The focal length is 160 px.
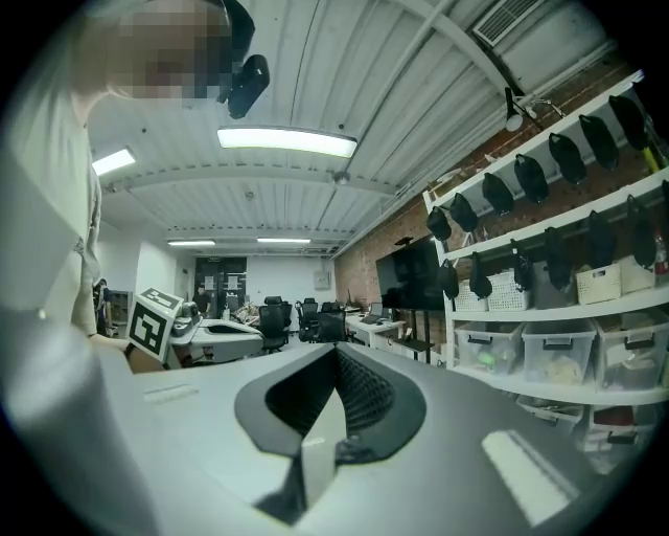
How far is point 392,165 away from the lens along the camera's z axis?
1.857 meters

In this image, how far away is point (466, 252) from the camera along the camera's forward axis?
83.1cm

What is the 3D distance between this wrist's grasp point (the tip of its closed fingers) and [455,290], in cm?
112.5

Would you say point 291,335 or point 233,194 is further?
point 291,335

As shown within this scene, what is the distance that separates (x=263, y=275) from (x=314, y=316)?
2.037 metres

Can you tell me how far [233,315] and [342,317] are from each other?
2066mm

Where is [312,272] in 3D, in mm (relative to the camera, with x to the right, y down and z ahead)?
(-825, 213, 5099)

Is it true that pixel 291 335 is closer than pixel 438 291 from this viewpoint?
No

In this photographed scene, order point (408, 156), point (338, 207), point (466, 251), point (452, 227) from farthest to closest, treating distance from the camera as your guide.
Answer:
1. point (338, 207)
2. point (408, 156)
3. point (452, 227)
4. point (466, 251)

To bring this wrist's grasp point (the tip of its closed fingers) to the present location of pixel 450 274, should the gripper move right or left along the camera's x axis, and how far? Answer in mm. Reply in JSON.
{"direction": "right", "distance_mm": 732}

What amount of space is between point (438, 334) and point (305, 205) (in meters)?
2.865

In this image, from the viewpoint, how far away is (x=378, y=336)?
2.867 m

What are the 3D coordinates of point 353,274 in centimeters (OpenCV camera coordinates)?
(41.7, 21.9, 397.5)

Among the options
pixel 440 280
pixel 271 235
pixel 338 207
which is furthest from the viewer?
pixel 271 235

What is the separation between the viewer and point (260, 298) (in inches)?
179.87

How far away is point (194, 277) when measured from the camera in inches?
165.69

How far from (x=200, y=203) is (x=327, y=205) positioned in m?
2.331

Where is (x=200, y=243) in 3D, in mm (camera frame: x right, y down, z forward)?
(-3099, -515, 2899)

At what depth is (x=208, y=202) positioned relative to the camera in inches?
86.39

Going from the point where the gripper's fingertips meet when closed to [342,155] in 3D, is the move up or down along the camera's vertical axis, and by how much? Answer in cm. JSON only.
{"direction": "up", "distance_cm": 105.7}

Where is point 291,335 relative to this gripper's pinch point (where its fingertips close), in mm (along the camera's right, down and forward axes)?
(-1397, 2053, 4371)

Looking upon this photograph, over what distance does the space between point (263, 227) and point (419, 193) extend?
10.665ft

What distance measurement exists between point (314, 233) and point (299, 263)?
5.152ft

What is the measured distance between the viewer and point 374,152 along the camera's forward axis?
64.48 inches

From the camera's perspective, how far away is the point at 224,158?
142.8cm

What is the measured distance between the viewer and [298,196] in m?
2.452

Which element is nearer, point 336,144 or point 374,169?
point 336,144
